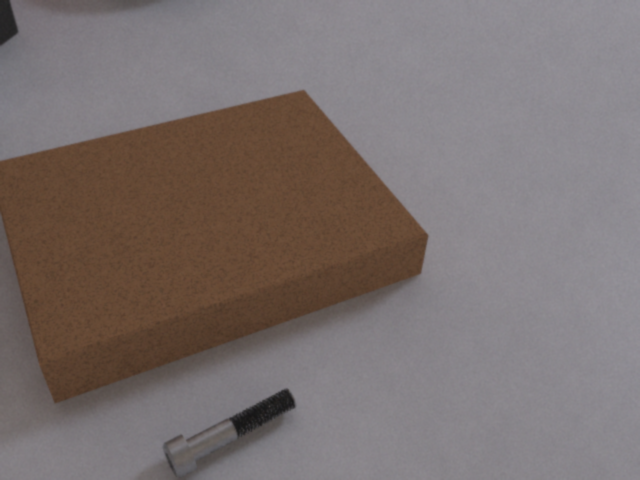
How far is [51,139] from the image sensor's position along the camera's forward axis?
0.36 meters

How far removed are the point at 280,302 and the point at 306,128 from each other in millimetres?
100

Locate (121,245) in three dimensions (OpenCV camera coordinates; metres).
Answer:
(-0.077, 0.002, 0.274)

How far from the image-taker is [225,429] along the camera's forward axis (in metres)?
0.23

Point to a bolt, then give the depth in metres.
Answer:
(224, 432), 0.234 metres

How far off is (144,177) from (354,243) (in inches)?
3.81

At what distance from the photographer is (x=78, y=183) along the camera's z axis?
0.30 meters

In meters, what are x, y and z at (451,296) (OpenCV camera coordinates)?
(0.055, 0.023, 0.294)

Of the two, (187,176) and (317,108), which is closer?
(187,176)

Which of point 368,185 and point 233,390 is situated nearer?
point 233,390

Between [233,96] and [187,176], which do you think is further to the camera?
[233,96]

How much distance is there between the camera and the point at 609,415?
0.26 metres

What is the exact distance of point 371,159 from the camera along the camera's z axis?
0.36 metres

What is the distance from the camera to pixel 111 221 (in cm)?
28.4

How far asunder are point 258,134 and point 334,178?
47mm

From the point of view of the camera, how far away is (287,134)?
1.084 feet

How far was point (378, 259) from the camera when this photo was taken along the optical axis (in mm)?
281

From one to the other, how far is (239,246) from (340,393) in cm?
6.9
